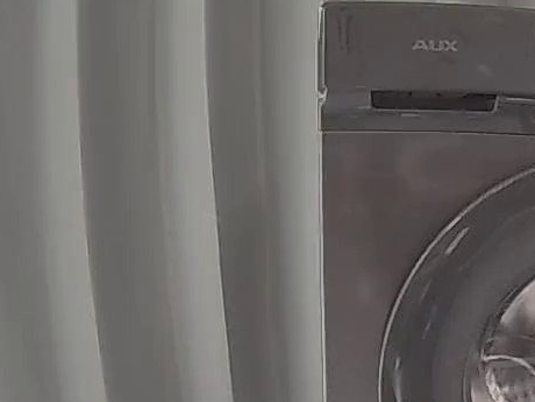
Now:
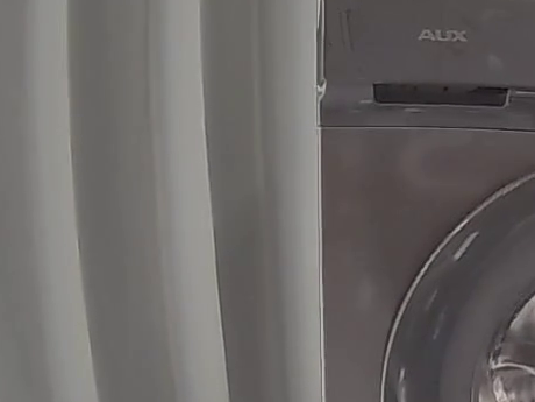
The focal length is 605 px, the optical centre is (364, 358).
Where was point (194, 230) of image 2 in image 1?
[199, 229]
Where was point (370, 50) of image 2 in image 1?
[367, 59]
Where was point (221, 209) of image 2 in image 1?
[225, 208]
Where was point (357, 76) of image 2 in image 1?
[355, 83]
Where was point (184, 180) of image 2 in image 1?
[189, 180]
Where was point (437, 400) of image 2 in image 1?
[431, 388]
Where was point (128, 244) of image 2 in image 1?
[135, 242]
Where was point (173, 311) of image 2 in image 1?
[179, 307]
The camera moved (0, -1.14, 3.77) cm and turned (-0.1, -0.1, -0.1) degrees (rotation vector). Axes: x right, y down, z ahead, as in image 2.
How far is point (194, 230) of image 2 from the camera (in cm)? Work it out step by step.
Match in image 1: (199, 229)
Lens distortion: small
With the camera's turn undone = (199, 229) rotated by (0.1, 0.1, 0.1) degrees = (200, 228)
Shift in x = 200 - 194 = 6 px, too small to triangulate
Estimated depth ≈ 92.8 cm
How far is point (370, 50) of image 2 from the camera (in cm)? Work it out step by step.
Match in image 1: (367, 59)
Lens distortion: too large to triangulate
Estimated depth ≈ 49.6 cm
